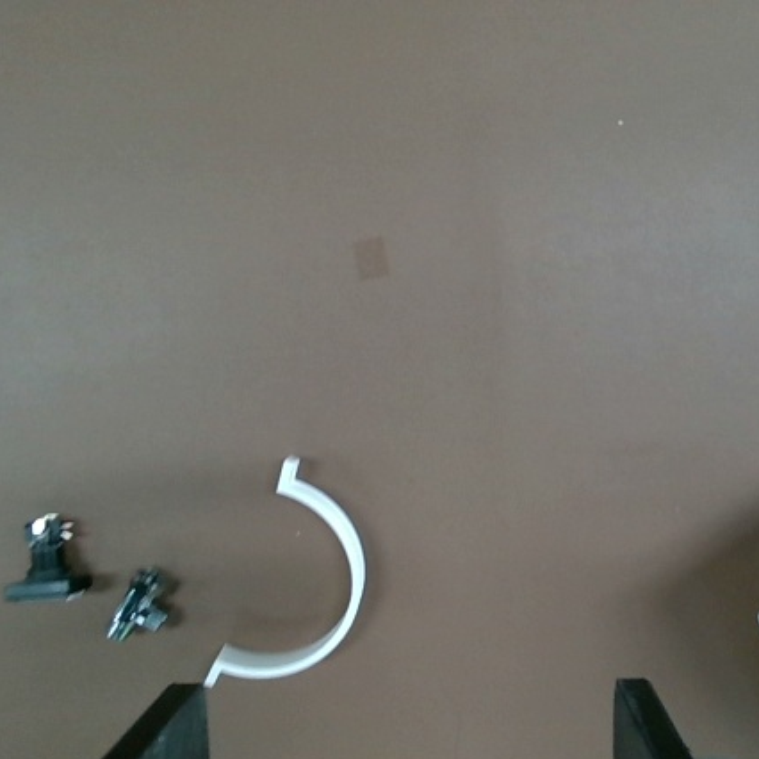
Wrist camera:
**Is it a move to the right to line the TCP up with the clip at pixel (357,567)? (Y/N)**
N

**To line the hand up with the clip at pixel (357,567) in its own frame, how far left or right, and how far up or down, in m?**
left 0.070m; down 0.075m

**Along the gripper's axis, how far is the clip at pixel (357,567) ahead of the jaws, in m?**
around 0.377m

